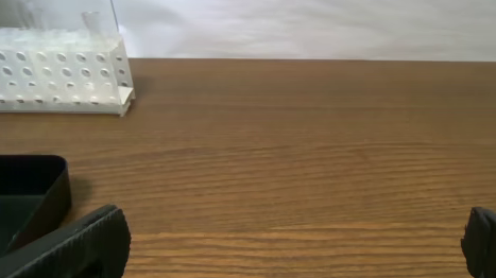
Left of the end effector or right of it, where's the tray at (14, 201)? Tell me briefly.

Left for the tray at (14, 201).

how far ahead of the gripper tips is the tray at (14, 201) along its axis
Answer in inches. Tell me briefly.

Approx. 5.4 inches.

